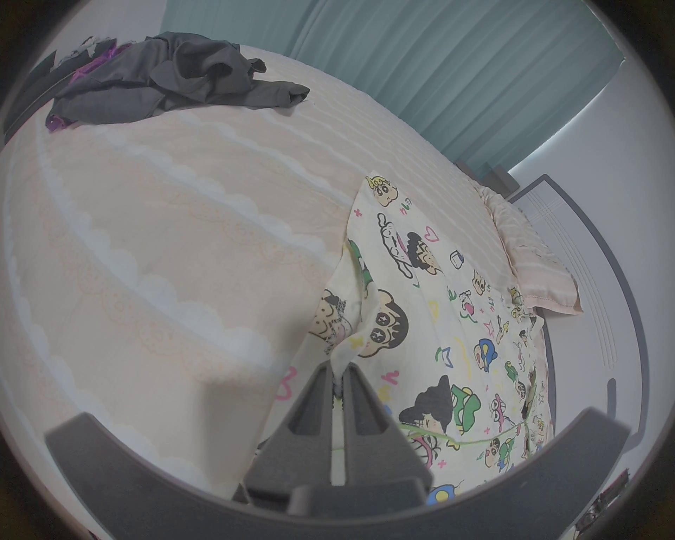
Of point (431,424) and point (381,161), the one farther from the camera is point (381,161).
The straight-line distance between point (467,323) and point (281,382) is 19.6 centimetres.
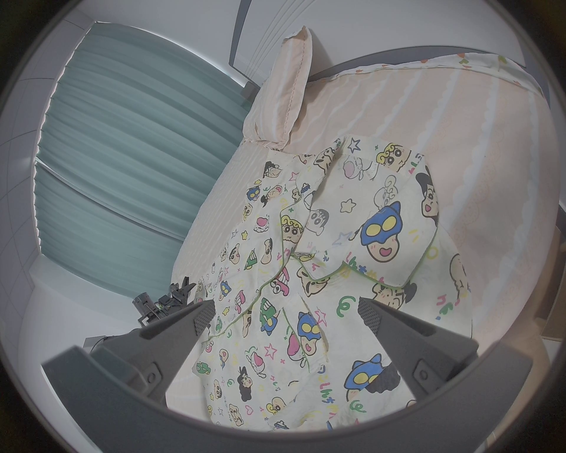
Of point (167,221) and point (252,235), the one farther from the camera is point (167,221).
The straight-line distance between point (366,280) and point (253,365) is 22.8 centimetres.
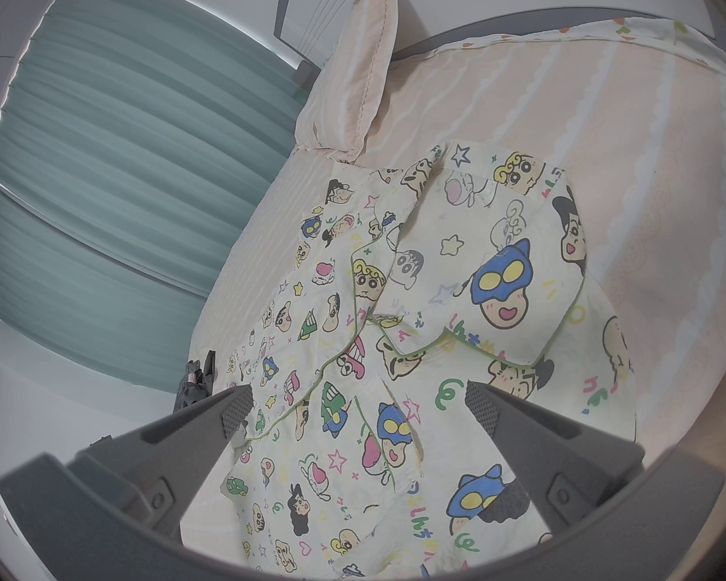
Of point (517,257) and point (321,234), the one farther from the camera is point (321,234).
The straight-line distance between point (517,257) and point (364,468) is 20.7 centimetres.
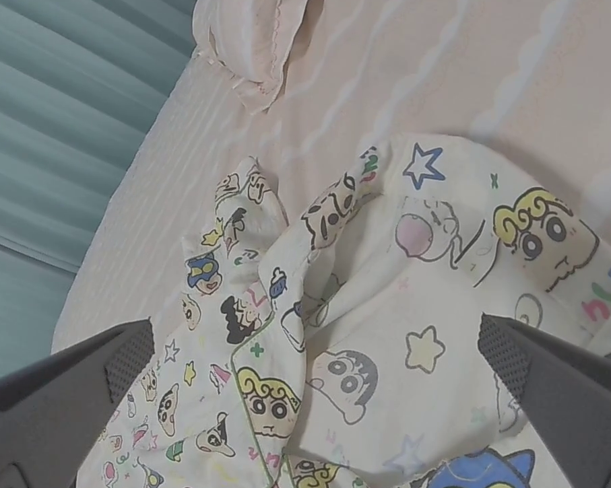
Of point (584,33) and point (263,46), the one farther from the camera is point (263,46).
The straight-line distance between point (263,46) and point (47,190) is 154.5 centimetres.
